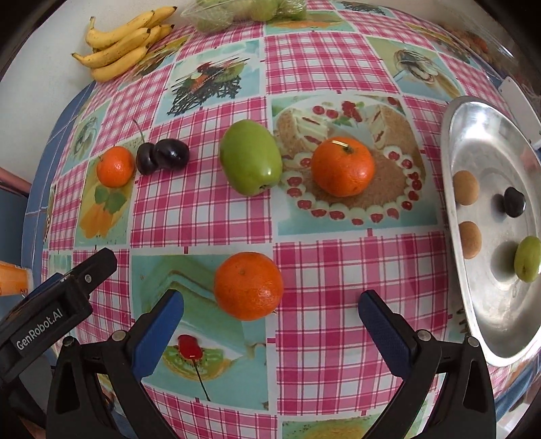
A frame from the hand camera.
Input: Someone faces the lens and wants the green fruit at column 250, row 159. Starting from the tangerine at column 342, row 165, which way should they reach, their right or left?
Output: right
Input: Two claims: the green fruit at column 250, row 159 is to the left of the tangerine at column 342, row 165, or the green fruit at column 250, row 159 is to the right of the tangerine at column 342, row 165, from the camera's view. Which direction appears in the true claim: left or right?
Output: left
